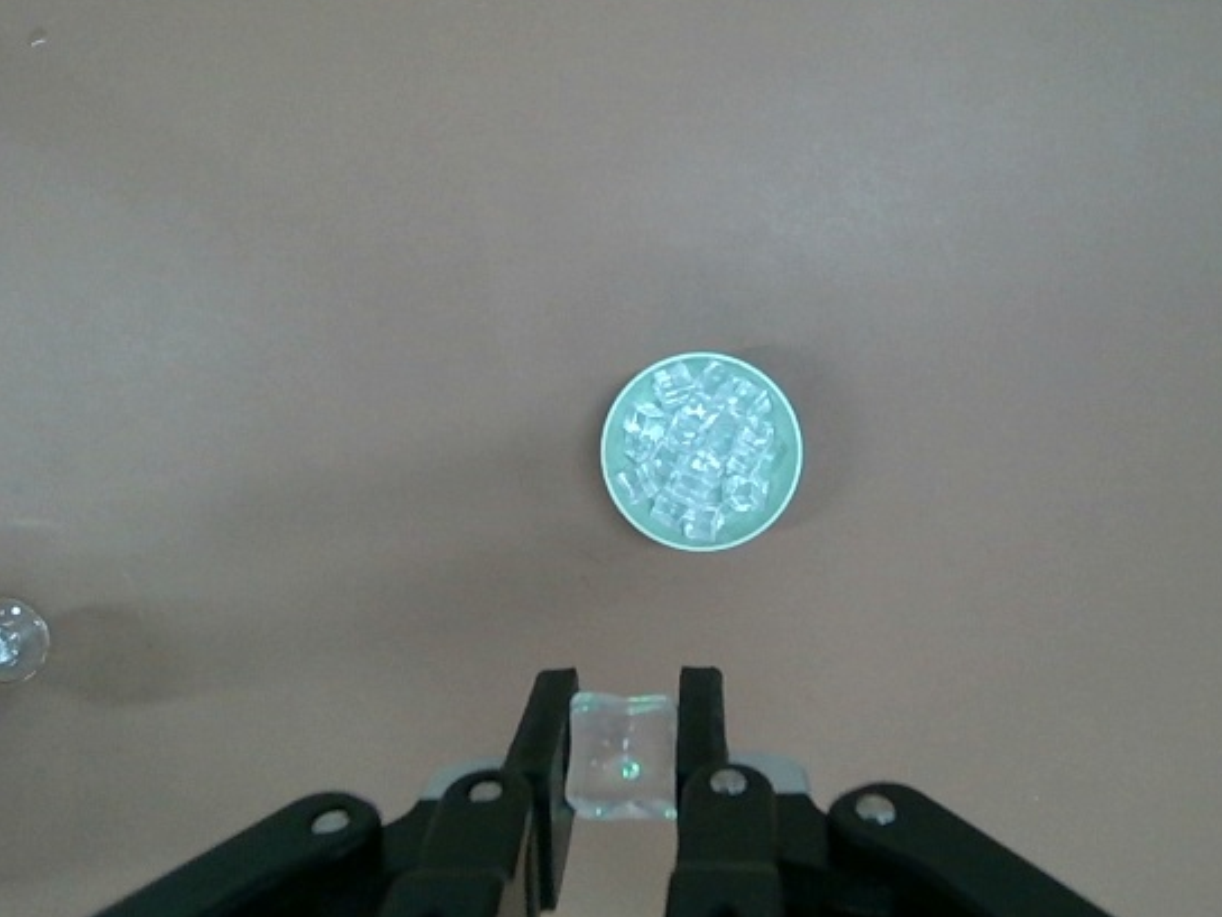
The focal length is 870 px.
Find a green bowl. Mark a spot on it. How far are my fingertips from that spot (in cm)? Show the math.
Where the fingertips would meet: pixel (627, 716), depth ~ 16.4 cm
Green bowl: pixel (702, 451), depth ~ 59.0 cm
Ahead = object depth - fingertip depth = 59.0 - 16.4 = 42.6 cm
Right of the fingertips ~ 2.3 cm
Down from the fingertips ~ -2.5 cm
Straight-line distance = sqrt(ahead**2 + right**2 + down**2) = sqrt(42.6**2 + 2.3**2 + (-2.5)**2) = 42.7 cm
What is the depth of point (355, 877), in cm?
10.7
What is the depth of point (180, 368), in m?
0.636
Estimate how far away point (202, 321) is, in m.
0.631
